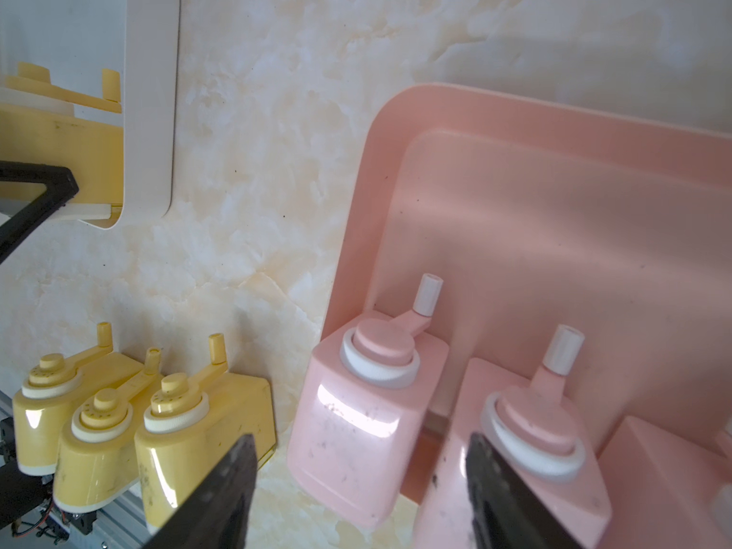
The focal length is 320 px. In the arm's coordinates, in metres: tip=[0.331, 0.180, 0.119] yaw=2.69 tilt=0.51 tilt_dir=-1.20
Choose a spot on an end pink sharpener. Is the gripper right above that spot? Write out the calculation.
End pink sharpener: at (376, 366)
Going straight down, the gripper lands at: (392, 408)
Error right in the picture ≈ -0.008 m
Error up in the picture ≈ 0.013 m
Picture right, in the arm's axes = (cos(yaw), sin(yaw)) = (cos(2.69), sin(2.69)) = (-0.900, 0.436)
Picture up, in the arm's axes = (-sin(yaw), cos(yaw)) = (-0.436, -0.900)
Move = error right × picture right + error up × picture up = -0.008 × (-0.900, 0.436) + 0.013 × (-0.436, -0.900) = (0.002, -0.015) m
Goal = tip + move = (0.331, 0.180) + (0.002, -0.015) = (0.333, 0.165) m
Distance to move = √(0.002² + (-0.015)²) = 0.015 m
Lined up (within 0.02 m)? 0.015 < 0.02, so yes
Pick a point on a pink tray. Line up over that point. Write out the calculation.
Pink tray: at (649, 233)
Going straight down, the gripper lands at: (392, 408)
Error right in the picture ≈ 0.098 m
Error up in the picture ≈ 0.062 m
Picture right, in the arm's axes = (cos(yaw), sin(yaw)) = (cos(2.69), sin(2.69)) = (-0.900, 0.436)
Picture up, in the arm's axes = (-sin(yaw), cos(yaw)) = (-0.436, -0.900)
Move = error right × picture right + error up × picture up = 0.098 × (-0.900, 0.436) + 0.062 × (-0.436, -0.900) = (-0.115, -0.013) m
Goal = tip + move = (0.331, 0.180) + (-0.115, -0.013) = (0.216, 0.167) m
Distance to move = √((-0.115)² + (-0.013)²) = 0.116 m
Already lined up (within 0.02 m)? 0.116 ≥ 0.02, so no
